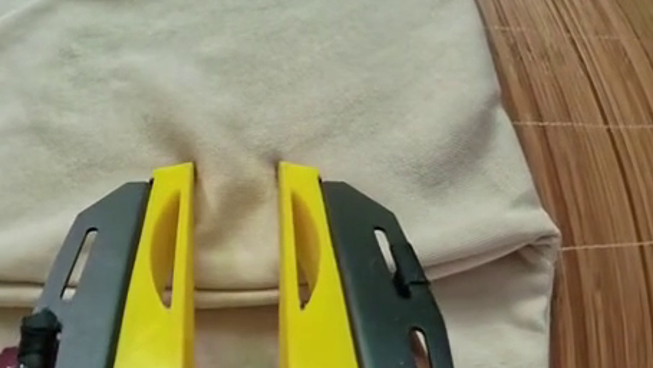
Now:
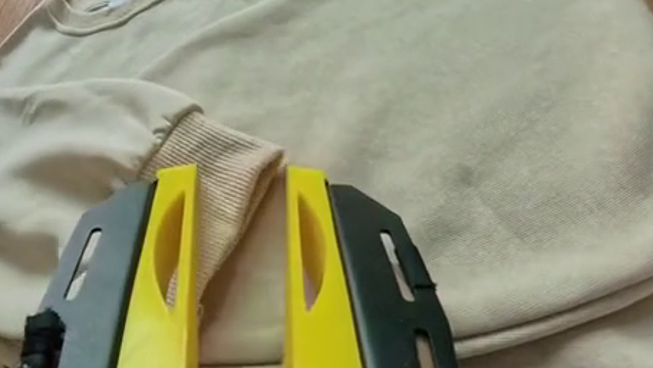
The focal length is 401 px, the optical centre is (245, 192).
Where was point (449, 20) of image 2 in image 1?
[302, 21]
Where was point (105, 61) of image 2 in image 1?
out of view
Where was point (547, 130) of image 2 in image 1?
[358, 130]
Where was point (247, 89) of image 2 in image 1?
[109, 50]
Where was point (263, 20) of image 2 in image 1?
out of view
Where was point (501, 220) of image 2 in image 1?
hidden
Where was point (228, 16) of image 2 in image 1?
out of view
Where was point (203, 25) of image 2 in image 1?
out of view
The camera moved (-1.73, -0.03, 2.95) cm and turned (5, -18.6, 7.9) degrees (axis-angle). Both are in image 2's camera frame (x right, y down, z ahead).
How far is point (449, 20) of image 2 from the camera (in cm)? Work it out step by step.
Match in image 1: (302, 21)
Lens distortion: too large to triangulate
Estimated depth ≈ 20.0 cm
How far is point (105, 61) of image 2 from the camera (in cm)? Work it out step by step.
Match in image 1: out of view, so can't triangulate
Estimated depth ≈ 34.7 cm
